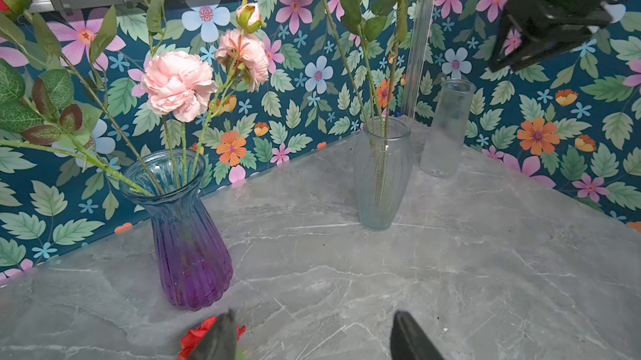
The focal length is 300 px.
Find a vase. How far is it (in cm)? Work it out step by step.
Position in the image: (195, 269)
Endpoints: (153, 153), (215, 301)
Size in the image = sqrt((215 - 153)^2 + (301 - 153)^2) = 160 px
True size: about 22.5 cm
Distance = focal length * true size / size in the image = 300 * 22.5 / 160 = 42.2 cm
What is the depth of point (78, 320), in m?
0.458
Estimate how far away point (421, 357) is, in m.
0.071
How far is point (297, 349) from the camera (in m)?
0.421
